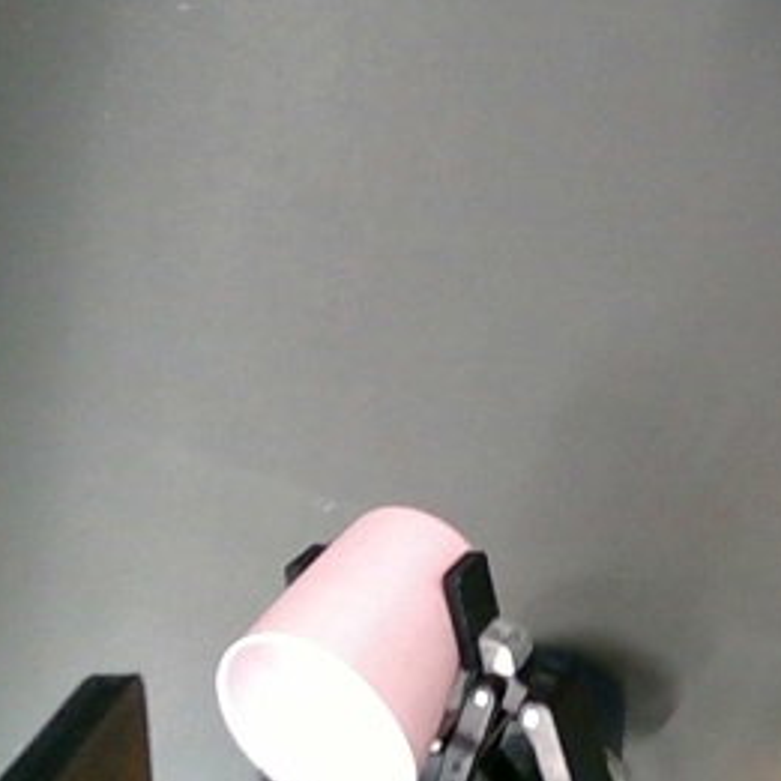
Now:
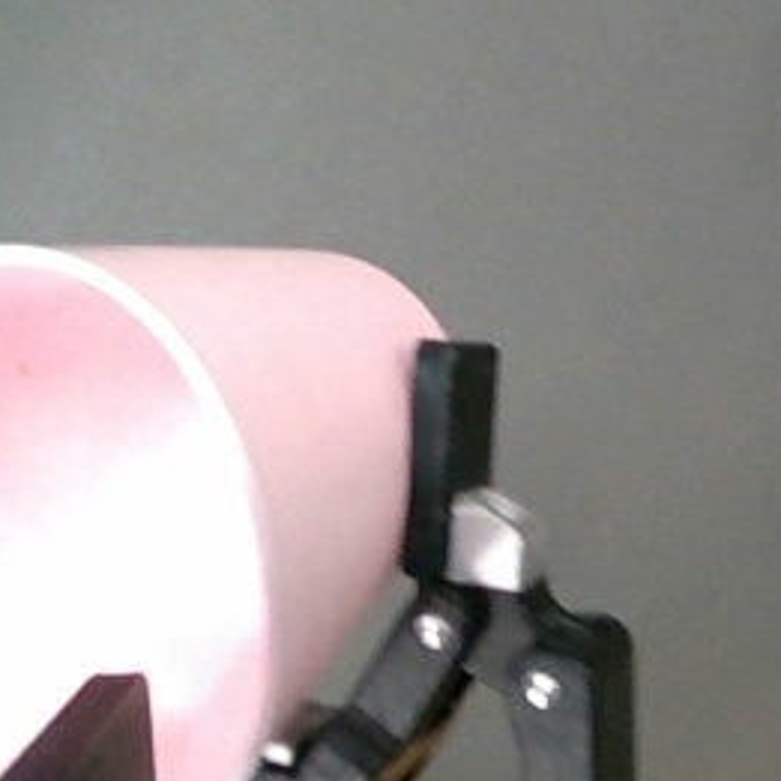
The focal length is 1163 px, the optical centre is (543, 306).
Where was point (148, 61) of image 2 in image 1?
[250, 160]
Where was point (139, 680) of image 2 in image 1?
on the gripper
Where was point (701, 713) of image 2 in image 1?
out of view
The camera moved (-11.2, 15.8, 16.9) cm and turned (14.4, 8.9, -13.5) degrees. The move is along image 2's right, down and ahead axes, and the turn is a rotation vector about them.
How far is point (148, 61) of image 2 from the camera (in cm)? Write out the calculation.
Same point in image 1: (250, 160)
Lens distortion: small
Without the rotation = (250, 160) rotated by (-14.4, -8.9, 13.5) degrees = (62, 362)
Shift in y = 362 - 61 = 301 px
Pixels from centre = 362 - 306 = 56 px
Depth = (focal length * move down - pixels from centre * move ahead) / shift = (1163 * 15.8 - 56 * 16.9) / 301 = (18375.4 - 946.4) / 301 = 17429 / 301 = 57.9 cm
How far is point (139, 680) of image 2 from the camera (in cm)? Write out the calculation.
Same point in image 1: it moves with the camera, so can't triangulate
Depth ≈ 14.8 cm
